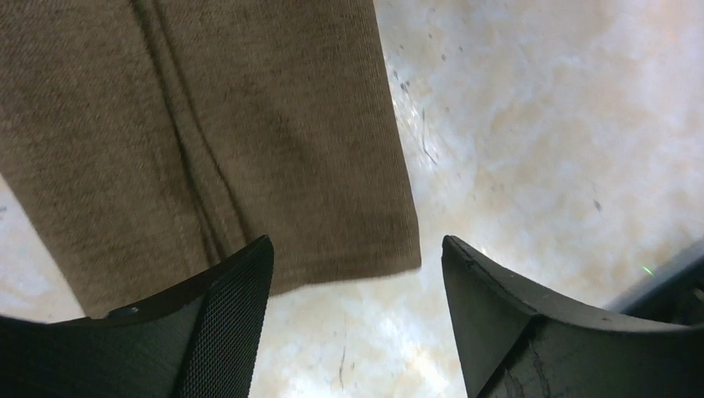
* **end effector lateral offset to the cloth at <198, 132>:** Left: 7.0 centimeters.
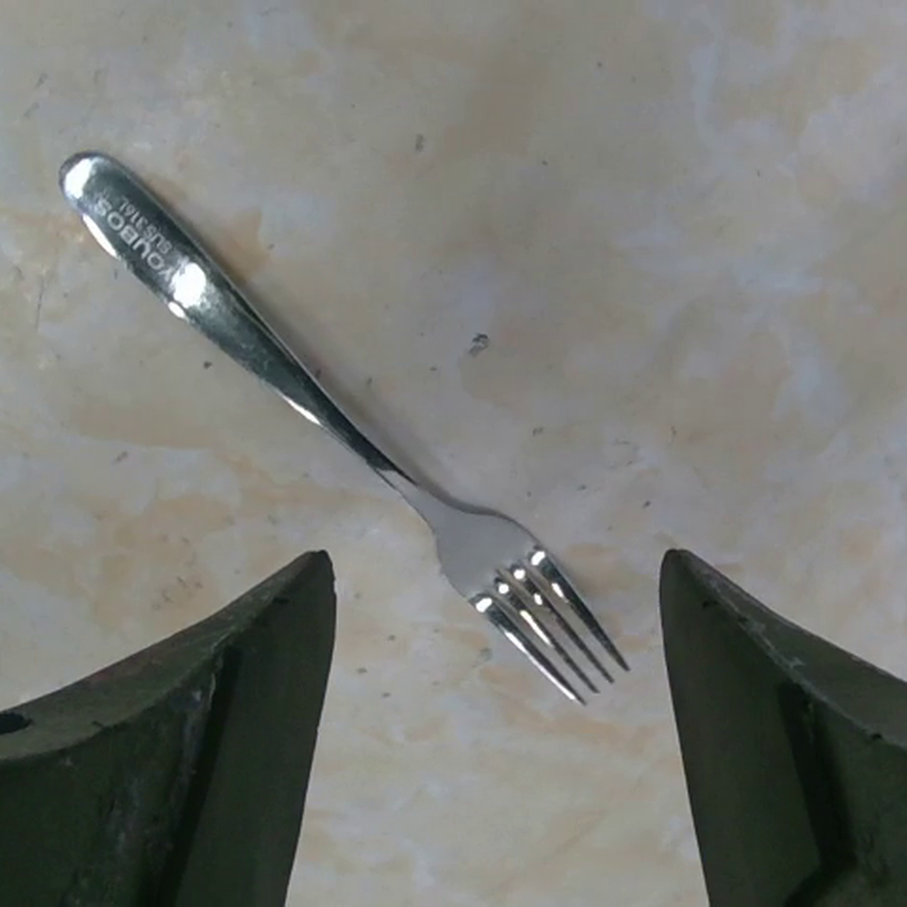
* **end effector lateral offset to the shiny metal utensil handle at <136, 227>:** Left: 7.3 centimeters.
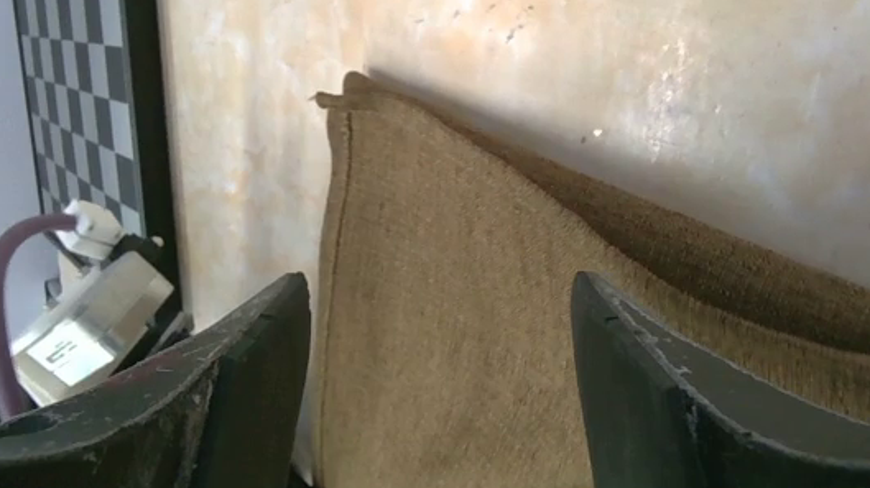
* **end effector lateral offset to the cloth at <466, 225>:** Right: 0.6 centimeters.
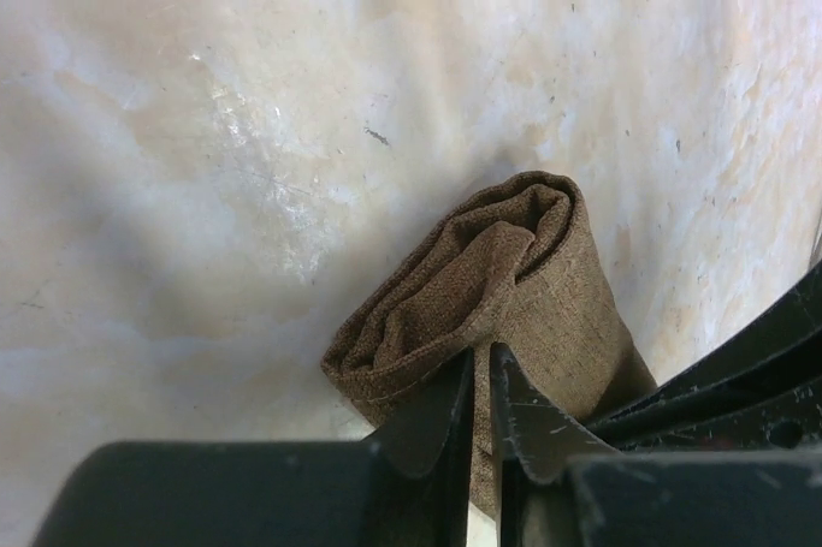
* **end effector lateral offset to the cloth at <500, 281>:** Right: 0.5 centimeters.
